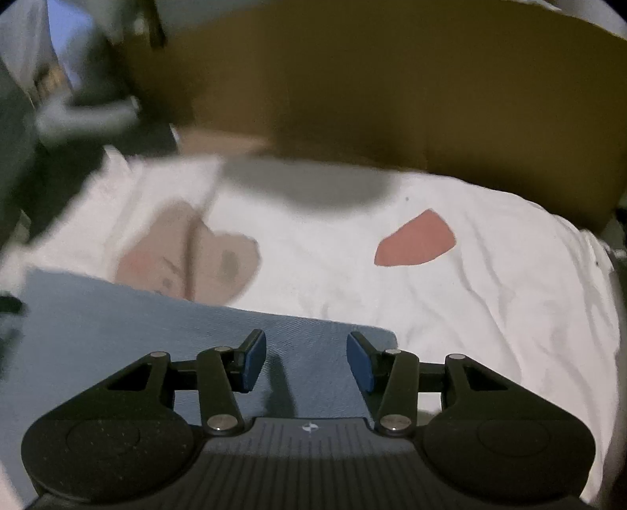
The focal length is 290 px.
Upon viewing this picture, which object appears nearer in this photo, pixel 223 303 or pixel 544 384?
pixel 544 384

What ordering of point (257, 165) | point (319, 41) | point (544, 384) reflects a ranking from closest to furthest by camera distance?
point (544, 384)
point (319, 41)
point (257, 165)

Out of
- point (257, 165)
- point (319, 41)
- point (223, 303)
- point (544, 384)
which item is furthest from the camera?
point (257, 165)

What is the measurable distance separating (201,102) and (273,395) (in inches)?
21.89

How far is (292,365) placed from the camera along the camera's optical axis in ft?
0.479

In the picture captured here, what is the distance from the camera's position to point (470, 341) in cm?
16.8

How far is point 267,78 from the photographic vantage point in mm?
370

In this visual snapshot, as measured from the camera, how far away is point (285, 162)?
0.355 meters

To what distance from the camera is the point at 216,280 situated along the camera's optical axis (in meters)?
0.240

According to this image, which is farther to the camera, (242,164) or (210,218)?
(242,164)

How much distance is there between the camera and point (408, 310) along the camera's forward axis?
7.59 inches

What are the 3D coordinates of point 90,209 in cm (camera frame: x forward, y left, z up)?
(37.5, 36.0, 7.9)

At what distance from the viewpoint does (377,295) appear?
20.6 centimetres

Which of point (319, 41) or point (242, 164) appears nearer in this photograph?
point (319, 41)

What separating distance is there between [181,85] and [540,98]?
1.953ft

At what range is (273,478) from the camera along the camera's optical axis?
4.0 centimetres

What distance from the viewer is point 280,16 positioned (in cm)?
27.9

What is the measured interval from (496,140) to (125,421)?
31.8 centimetres

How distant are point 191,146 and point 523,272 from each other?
1.823 feet

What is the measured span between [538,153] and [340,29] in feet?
0.784

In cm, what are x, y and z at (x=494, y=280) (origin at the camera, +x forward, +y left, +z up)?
(19.2, -13.6, -1.7)

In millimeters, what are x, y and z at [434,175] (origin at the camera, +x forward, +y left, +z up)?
(285, -126, 84)

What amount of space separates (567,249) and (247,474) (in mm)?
271
